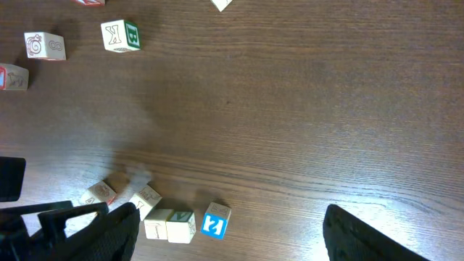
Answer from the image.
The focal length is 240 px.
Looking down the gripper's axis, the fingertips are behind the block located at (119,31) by 22.4 centimeters.
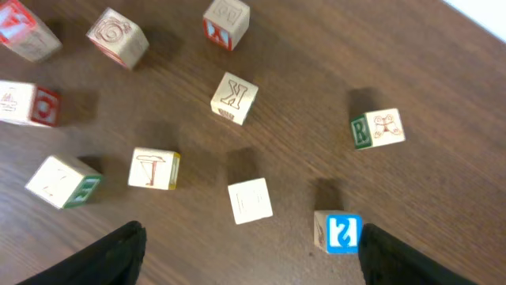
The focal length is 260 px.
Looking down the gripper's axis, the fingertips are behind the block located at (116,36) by 15.5 centimeters.
